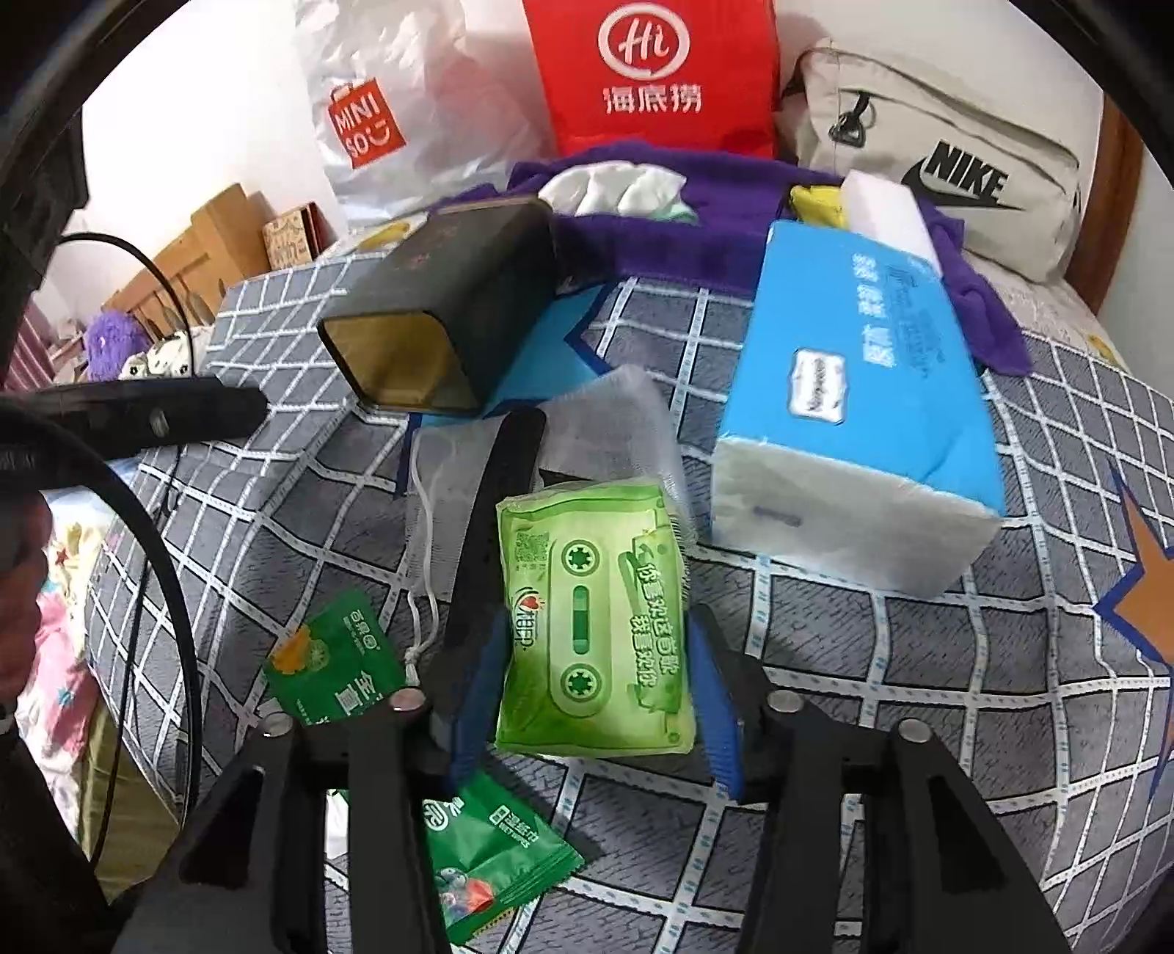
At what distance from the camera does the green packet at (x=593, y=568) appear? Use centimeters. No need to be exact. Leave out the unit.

11

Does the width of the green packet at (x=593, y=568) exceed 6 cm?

no

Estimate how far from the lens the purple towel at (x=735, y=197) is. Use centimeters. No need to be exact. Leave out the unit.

31

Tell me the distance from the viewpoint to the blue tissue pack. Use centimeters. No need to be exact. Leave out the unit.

10

